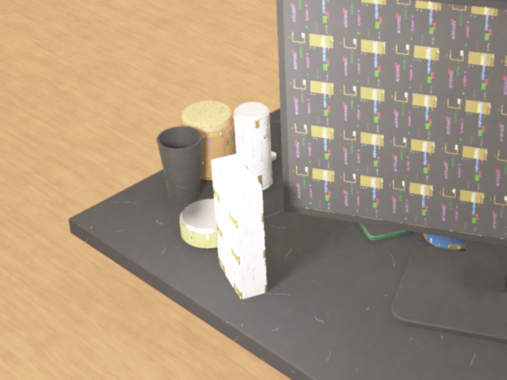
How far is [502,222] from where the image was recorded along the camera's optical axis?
1.52m

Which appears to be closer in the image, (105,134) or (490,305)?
(490,305)

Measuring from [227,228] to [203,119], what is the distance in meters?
0.28

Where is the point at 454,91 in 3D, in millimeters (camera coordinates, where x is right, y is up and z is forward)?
(242, 119, 1443)

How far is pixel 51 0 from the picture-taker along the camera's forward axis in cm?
426.8

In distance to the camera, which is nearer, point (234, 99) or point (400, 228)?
point (400, 228)

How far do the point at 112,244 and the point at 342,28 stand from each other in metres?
0.51

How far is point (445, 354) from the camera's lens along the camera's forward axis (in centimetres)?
151.3

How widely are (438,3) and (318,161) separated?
284mm

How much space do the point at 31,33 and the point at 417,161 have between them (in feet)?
9.04

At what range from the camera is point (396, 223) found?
1579mm

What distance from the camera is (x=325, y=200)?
159.6 cm

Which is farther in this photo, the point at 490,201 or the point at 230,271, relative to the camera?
the point at 230,271

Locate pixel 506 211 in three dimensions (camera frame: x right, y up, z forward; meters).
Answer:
(0.320, -0.028, 1.512)

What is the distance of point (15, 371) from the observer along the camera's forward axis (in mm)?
2634

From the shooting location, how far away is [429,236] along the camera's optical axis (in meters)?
1.70

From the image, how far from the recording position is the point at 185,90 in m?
3.67
